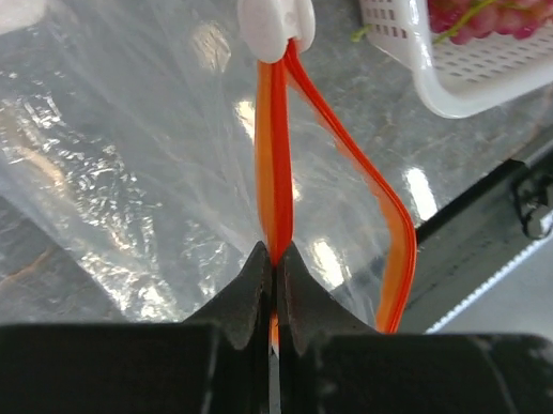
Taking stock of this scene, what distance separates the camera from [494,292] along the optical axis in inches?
19.99

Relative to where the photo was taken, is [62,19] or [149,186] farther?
[149,186]

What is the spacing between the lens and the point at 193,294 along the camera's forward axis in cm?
33.8

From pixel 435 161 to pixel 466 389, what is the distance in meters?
0.393

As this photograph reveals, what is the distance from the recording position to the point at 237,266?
13.65 inches

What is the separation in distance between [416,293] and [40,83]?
0.389m

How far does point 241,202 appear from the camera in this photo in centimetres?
32.7

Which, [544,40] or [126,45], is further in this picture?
[544,40]

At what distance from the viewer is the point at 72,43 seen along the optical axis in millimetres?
244

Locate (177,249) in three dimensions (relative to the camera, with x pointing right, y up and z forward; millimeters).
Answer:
(-75, -32, 319)

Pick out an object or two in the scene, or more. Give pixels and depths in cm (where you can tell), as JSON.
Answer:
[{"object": "zip-top bag", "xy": [124, 152], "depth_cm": 27.8}, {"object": "white slider", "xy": [276, 16], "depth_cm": 9.7}, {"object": "orange-red zipper", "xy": [276, 152]}]

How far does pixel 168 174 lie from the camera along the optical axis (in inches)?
11.64

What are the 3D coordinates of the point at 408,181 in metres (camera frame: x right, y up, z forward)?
(0.123, 0.024, 0.389)

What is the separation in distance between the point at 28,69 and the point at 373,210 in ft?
0.940

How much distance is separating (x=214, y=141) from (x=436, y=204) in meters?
0.239

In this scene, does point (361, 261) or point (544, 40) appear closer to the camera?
point (544, 40)

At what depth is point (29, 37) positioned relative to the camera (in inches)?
9.25

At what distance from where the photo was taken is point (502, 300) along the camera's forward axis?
0.520 metres
